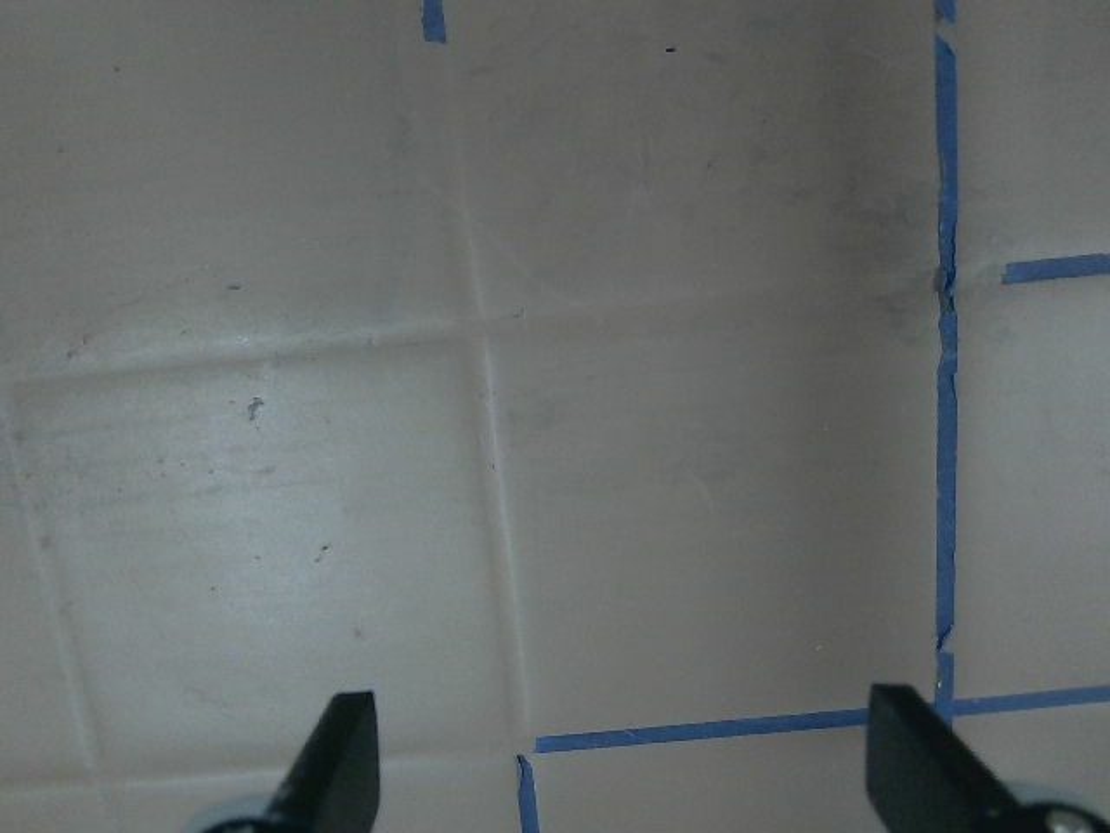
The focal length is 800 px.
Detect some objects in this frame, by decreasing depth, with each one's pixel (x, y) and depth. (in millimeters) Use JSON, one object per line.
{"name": "blue tape strip", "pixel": [998, 703], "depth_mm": 441}
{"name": "blue tape strip", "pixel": [946, 675], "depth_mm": 437}
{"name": "blue tape strip", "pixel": [947, 368], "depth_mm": 402}
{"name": "blue tape strip", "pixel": [1053, 269], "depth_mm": 392}
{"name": "blue tape strip", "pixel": [947, 143], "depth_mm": 380}

